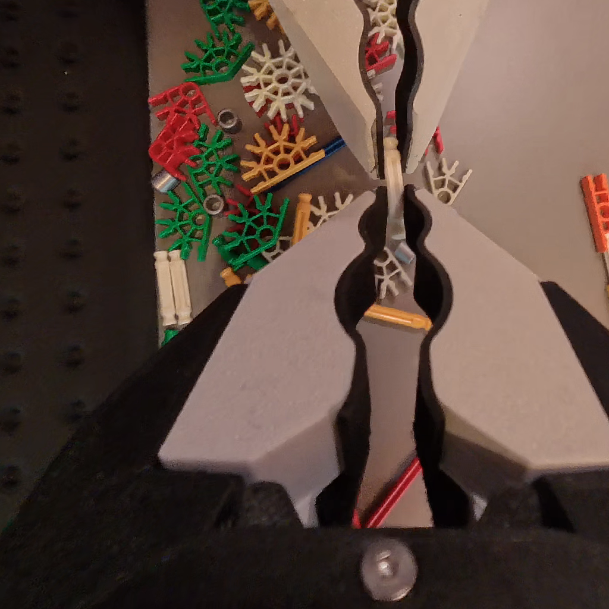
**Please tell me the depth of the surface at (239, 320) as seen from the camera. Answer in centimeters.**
The distance between the lens and the surface at (239, 320) is 9 centimeters.

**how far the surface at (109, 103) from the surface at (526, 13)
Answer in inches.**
The real-world distance between the surface at (109, 103) and the surface at (526, 13) is approximately 8 inches.

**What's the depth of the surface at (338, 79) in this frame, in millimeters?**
Relative to the camera, the surface at (338, 79) sits at a depth of 123 millimeters.

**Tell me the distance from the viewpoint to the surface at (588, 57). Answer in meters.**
The surface at (588, 57) lies at roughly 0.21 meters from the camera.

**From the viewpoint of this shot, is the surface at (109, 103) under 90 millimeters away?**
No

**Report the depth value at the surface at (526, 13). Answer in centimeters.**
The distance between the lens and the surface at (526, 13) is 21 centimeters.

